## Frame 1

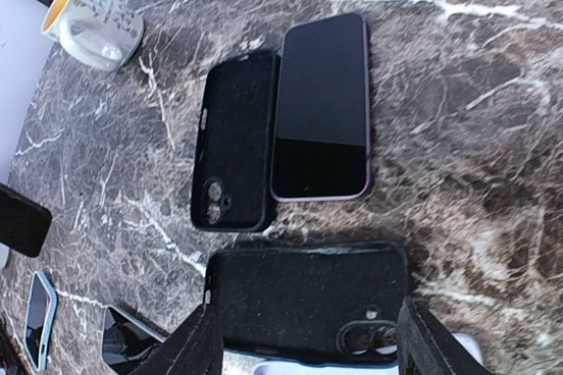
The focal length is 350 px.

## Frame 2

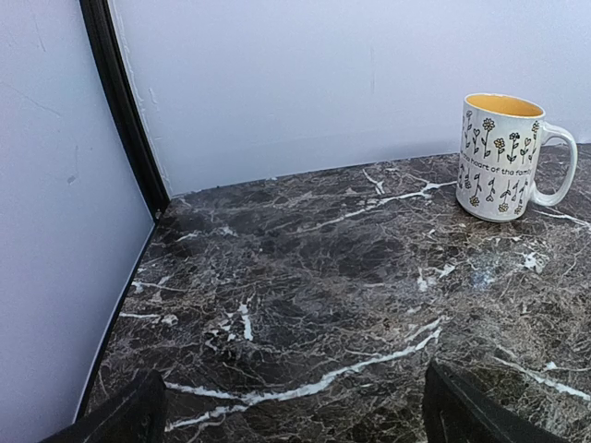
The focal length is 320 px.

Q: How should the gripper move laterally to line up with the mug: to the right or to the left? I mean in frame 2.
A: right
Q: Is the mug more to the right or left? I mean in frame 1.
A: left
